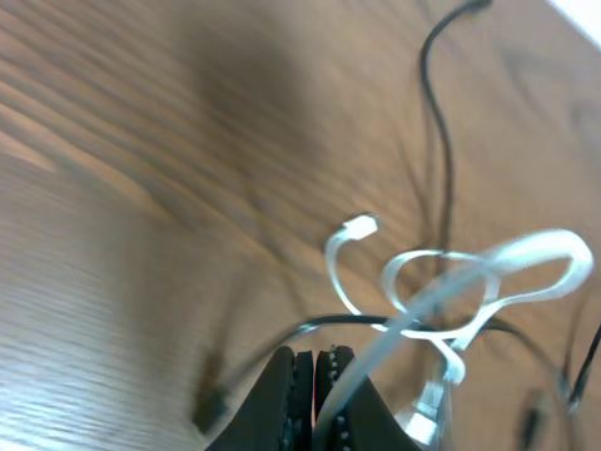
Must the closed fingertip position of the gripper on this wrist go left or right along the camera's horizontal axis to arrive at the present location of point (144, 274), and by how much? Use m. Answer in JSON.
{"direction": "left", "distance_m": 0.085}

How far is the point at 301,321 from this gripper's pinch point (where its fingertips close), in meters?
0.155

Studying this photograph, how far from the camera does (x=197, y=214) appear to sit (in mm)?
231

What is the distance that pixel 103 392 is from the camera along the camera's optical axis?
20.4 cm

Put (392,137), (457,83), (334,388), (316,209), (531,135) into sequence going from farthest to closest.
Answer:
(531,135), (457,83), (392,137), (316,209), (334,388)

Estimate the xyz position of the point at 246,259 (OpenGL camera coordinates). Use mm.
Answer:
(-32, -20, -239)

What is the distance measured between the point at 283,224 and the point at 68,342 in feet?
0.420

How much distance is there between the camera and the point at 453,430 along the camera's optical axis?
0.929 ft

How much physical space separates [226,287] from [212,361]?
0.134 ft

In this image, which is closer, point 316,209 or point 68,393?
point 68,393

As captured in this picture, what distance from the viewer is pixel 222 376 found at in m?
0.227

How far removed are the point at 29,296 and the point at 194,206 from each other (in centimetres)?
9.0

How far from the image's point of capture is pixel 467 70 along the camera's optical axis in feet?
1.077

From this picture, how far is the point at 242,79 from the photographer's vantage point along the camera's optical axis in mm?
251

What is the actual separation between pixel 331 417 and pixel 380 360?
0.203 meters

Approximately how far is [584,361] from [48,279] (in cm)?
41.0

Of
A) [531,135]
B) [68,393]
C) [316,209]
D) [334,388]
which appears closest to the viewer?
[334,388]

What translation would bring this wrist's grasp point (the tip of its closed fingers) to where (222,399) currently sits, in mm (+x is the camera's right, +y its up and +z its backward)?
(-46, -62, -130)

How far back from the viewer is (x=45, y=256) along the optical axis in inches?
7.92

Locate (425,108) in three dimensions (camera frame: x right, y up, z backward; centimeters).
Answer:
(9.5, 8.9, -30.6)

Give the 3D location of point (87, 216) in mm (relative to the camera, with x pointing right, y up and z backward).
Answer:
(-108, 5, -210)

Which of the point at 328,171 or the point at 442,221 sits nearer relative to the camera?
the point at 328,171

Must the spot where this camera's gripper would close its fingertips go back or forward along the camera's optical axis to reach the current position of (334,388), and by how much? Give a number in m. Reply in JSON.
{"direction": "back", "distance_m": 0.021}

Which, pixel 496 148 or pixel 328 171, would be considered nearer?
pixel 328 171

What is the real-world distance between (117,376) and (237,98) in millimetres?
168

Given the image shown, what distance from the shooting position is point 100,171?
21.5cm

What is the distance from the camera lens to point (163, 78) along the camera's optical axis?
23.2 centimetres
